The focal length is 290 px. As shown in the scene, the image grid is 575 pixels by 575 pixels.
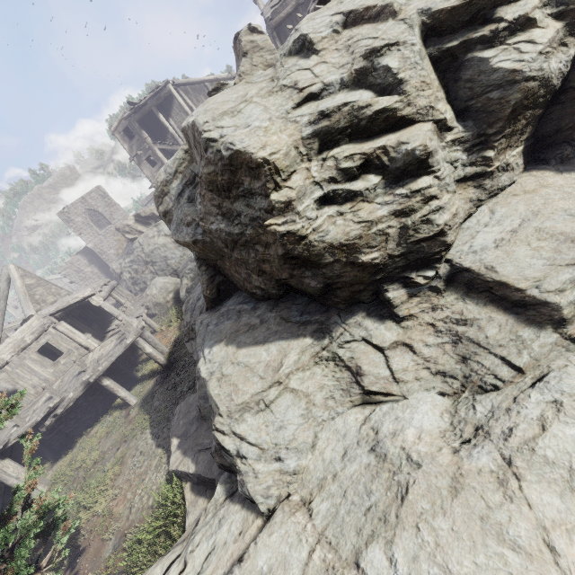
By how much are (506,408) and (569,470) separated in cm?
71

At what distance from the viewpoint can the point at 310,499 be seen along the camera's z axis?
400cm

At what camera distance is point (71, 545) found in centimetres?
876

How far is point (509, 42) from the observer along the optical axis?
12.0 ft

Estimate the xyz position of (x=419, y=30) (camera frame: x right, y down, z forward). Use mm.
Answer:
(1737, -3398, 3795)

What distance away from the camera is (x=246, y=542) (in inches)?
164

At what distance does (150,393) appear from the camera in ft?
44.4

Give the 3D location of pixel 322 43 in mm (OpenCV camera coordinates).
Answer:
(528, -3626, 4273)

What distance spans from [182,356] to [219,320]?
30.8 feet

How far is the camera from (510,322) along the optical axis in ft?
12.6

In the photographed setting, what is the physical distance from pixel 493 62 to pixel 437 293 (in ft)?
10.1

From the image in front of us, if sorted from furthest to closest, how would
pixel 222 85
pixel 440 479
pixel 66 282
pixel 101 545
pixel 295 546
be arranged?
pixel 66 282
pixel 101 545
pixel 222 85
pixel 295 546
pixel 440 479

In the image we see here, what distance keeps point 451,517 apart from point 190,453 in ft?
20.0

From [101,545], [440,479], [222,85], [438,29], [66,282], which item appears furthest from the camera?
[66,282]

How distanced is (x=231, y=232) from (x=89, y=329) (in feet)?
54.0

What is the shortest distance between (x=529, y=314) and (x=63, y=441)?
1930cm

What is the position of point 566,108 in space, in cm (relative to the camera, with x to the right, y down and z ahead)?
(421, -271, 434)

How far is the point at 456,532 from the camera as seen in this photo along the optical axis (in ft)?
9.17

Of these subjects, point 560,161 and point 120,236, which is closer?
point 560,161

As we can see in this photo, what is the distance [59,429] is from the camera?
1430 centimetres

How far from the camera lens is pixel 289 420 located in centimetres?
467

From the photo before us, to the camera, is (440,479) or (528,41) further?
(528,41)

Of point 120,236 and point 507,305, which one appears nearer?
point 507,305
